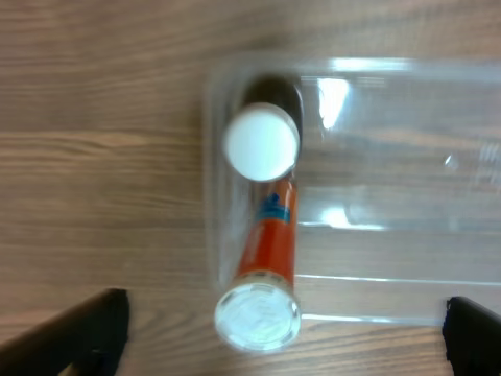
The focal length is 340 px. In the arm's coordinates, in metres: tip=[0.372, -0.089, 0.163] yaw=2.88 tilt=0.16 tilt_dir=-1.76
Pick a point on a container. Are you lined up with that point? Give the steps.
Container: at (456, 168)
Spot straight below the gripper: (286, 181)
Error right in the image ~ 0.127 m
Error up in the image ~ 0.003 m
Image right, in the arm's axes = (cos(yaw), sin(yaw)) = (cos(2.88), sin(2.88)) = (-0.966, 0.259)
Image up, in the arm's axes = (-sin(yaw), cos(yaw)) = (-0.259, -0.966)
Move = error right * image right + error up * image up = 0.127 * (-0.966, 0.259) + 0.003 * (-0.259, -0.966) = (-0.123, 0.030) m
New position = tip + move = (0.372, -0.089) + (-0.123, 0.030) = (0.249, -0.059) m
Distance to move = sqrt((-0.123)**2 + 0.030**2) = 0.127 m
Lined up (within 0.02 m)? 0.127 >= 0.02, so no
